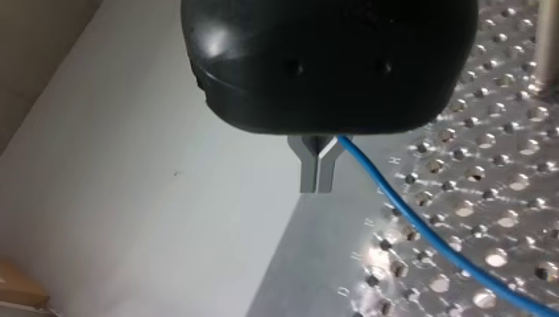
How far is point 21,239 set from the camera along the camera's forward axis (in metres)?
1.544

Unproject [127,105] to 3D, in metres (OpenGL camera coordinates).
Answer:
(-0.643, 0.270, -1.649)

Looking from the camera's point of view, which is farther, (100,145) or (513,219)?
(100,145)

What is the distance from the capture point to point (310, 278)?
0.734ft

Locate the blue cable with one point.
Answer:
[423,229]

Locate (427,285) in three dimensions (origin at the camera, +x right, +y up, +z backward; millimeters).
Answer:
(70, -56, -196)

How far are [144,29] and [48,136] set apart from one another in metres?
0.652

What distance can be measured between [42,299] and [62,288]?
0.233ft

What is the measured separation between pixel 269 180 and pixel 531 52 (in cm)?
95.6

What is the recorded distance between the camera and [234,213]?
1.164 m

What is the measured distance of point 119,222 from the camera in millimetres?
1353

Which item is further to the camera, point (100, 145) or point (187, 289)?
point (100, 145)

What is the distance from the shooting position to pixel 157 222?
1.276 metres

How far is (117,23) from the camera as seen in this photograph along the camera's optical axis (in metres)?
2.018

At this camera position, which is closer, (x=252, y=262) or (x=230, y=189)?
(x=252, y=262)

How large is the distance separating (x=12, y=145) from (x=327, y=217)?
214.9 cm

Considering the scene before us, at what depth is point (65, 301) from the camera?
1.294 metres

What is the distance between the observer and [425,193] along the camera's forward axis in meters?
0.217
